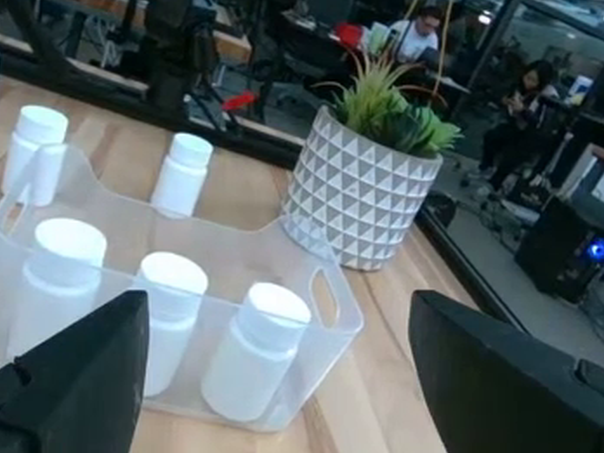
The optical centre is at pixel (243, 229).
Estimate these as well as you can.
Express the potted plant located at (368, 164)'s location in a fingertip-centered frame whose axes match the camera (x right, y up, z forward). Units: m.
(0.108, 0.075, 0.401)

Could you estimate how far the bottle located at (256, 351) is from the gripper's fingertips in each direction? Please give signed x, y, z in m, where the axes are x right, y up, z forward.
(-0.001, -0.045, 0.179)

